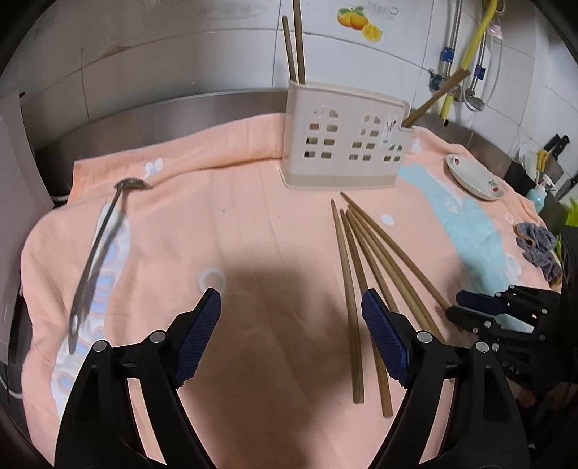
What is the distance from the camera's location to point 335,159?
0.907 feet

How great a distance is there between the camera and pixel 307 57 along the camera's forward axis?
281 millimetres

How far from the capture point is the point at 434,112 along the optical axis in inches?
16.52

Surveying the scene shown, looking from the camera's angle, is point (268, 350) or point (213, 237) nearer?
point (268, 350)

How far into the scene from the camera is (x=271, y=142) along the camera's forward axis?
0.325 meters

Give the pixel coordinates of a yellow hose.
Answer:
(469, 54)

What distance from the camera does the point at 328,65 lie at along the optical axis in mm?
300

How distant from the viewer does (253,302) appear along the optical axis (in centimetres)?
17.8

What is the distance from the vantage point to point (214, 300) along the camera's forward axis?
4.10 inches

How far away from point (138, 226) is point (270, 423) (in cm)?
24.4

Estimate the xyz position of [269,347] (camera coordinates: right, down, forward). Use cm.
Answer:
(-1.6, 8.7, 15.3)

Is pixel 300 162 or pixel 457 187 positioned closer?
pixel 300 162

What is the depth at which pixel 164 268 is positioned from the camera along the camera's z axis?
0.188m

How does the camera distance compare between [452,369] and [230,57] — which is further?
[230,57]

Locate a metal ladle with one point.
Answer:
(93, 253)

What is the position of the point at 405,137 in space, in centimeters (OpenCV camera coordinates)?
(16.7, -13.9, 27.3)

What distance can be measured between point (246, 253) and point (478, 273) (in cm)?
30.5

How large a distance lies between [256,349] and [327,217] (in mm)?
172

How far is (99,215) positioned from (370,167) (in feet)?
1.206
